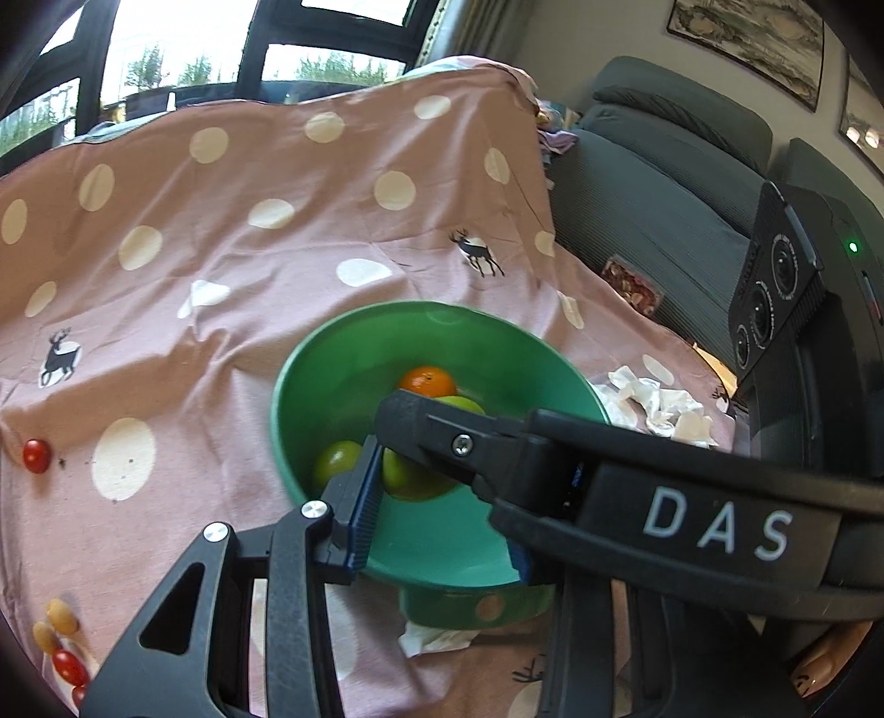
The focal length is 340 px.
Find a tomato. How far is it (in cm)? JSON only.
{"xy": [434, 382], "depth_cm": 24.6}
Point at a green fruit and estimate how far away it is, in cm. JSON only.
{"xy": [338, 457], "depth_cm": 18.7}
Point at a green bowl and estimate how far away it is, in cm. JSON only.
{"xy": [449, 566], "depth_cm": 17.5}
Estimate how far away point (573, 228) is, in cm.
60.5
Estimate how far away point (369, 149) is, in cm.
47.2
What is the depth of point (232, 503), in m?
0.160
